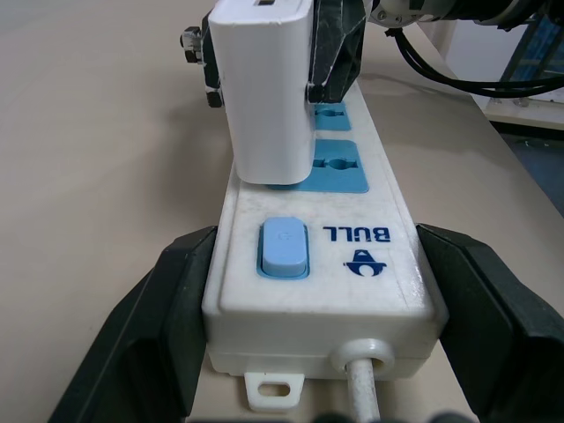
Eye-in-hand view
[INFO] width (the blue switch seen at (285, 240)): 0.4 inches.
